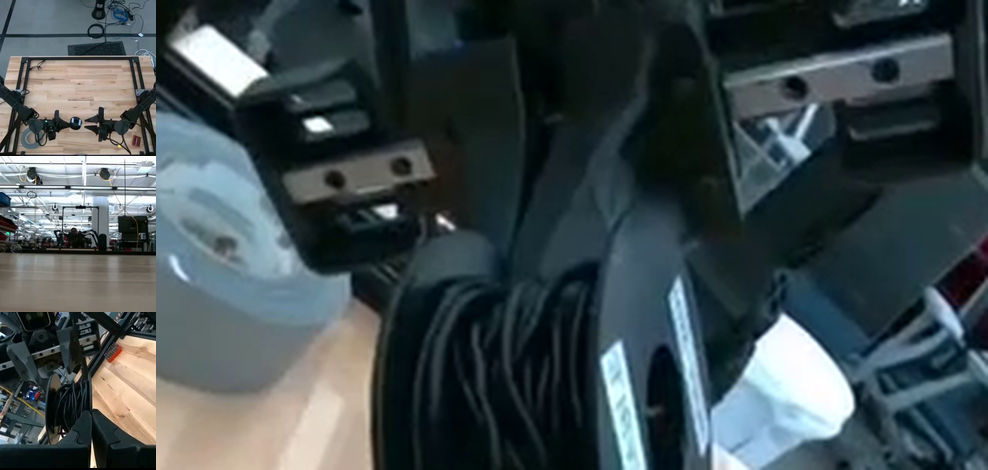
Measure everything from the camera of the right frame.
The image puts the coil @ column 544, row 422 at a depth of 132 mm.
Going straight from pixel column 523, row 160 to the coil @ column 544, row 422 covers 79 mm.
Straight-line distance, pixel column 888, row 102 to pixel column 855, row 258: 2883 mm.
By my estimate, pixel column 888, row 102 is 236 mm from the camera.
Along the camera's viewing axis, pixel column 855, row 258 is 3008 mm out.
